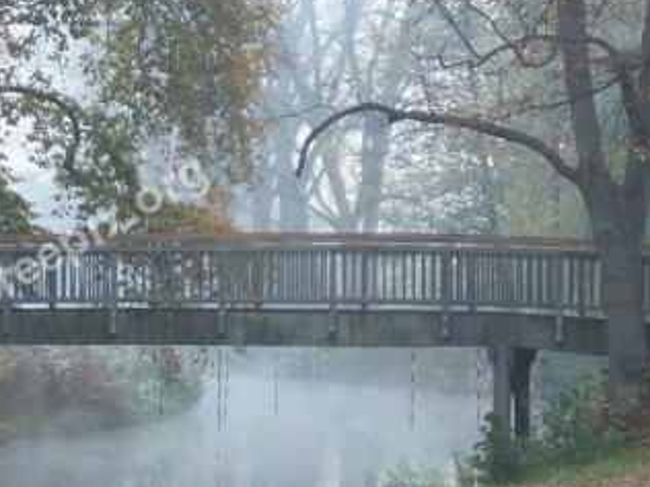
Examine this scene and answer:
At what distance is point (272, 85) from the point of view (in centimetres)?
5456

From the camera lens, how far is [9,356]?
31439mm

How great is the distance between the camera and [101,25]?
85.7 ft

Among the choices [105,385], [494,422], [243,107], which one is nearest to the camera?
[494,422]

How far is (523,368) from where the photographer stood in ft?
79.9

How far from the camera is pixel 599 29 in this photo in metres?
26.1

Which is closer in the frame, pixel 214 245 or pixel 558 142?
pixel 214 245

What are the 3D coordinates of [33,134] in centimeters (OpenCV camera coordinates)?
(-481, -181, 2559)

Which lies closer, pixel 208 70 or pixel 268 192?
pixel 208 70

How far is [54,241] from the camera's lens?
78.4 ft

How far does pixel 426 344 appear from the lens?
23.5m

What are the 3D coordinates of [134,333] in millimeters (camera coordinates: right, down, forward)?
(-2904, 1382, 23725)

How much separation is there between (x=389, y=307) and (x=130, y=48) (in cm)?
571

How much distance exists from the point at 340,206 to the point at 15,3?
27687 mm

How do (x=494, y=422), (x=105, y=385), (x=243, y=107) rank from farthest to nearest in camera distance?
(x=105, y=385) > (x=243, y=107) > (x=494, y=422)

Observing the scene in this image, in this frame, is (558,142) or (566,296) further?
(558,142)

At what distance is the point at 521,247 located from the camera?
23.5 m

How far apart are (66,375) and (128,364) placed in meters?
4.21

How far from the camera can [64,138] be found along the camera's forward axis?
83.3 ft

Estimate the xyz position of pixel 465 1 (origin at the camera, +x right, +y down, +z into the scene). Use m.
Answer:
(1.66, -2.89, 19.08)

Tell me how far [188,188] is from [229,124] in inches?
70.1

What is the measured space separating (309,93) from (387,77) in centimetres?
274

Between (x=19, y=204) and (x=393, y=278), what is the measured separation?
21.7ft
